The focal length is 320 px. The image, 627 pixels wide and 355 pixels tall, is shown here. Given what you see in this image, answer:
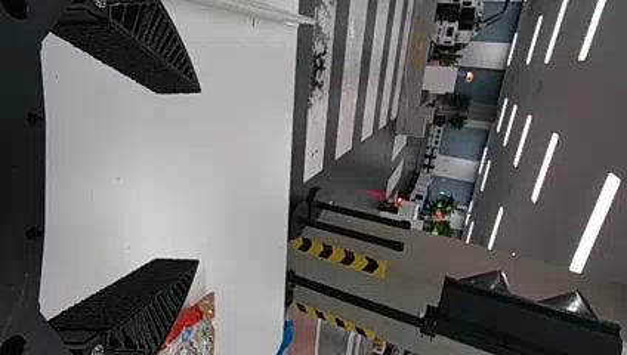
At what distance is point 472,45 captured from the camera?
41.530 ft

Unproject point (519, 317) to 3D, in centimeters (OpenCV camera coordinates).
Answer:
(95.7, 65.7, 147.4)

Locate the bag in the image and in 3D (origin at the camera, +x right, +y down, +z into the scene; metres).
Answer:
[195,329], at (-0.157, 0.204, 0.424)

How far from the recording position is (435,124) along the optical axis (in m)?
13.838

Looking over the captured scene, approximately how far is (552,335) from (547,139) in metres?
5.504

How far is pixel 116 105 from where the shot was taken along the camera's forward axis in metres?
0.305

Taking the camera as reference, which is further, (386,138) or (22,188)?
(386,138)

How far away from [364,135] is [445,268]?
7.177 ft

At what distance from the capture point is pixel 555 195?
4756 millimetres

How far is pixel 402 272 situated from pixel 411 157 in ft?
29.628

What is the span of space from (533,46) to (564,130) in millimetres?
5057

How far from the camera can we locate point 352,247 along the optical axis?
2674 millimetres

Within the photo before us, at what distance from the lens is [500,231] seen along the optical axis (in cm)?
752.5

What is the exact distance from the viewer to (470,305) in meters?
1.553

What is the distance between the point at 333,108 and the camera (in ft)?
9.755

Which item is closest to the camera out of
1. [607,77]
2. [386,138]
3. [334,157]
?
[334,157]

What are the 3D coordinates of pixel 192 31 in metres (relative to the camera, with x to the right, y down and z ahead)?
(-0.141, -0.168, 0.371)
